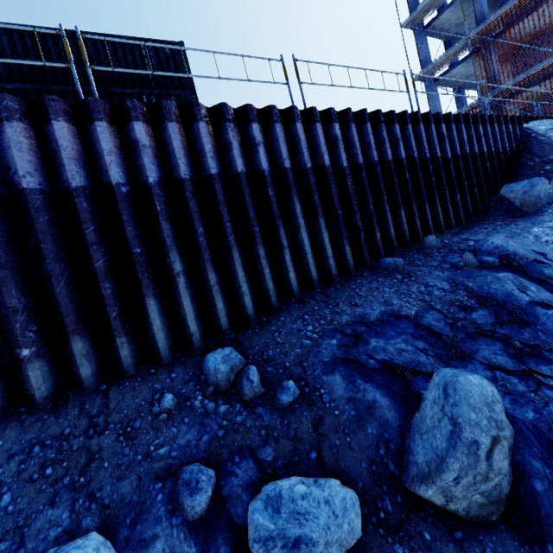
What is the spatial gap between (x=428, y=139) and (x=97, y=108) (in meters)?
7.83

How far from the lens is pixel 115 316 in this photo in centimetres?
393

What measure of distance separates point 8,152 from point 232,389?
13.9ft

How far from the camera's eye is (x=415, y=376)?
11.9 ft

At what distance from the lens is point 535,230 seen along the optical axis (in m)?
6.34

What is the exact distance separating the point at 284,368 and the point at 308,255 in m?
2.37

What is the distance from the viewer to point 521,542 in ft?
7.15

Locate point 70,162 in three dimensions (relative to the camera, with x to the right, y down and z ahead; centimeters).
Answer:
(-283, -156, 380)

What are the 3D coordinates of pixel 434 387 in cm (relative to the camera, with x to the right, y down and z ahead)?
(158, 112, 278)

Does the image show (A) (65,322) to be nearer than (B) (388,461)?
No

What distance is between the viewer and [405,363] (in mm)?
3799

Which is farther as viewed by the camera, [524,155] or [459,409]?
[524,155]

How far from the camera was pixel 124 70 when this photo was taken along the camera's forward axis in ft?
15.1

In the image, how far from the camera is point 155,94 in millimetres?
7898

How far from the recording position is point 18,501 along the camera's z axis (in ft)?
8.99

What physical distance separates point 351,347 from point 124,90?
8758mm

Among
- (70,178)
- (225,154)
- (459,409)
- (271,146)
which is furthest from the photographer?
(271,146)

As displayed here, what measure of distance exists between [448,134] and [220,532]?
10212mm

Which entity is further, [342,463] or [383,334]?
[383,334]

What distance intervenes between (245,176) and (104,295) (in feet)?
9.85

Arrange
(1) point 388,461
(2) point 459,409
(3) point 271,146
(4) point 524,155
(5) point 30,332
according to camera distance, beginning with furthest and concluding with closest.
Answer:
(4) point 524,155 > (3) point 271,146 > (5) point 30,332 > (1) point 388,461 > (2) point 459,409

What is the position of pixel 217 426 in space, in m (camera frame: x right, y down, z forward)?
(-0.72, 1.84, 3.39)

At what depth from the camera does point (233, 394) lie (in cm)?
373
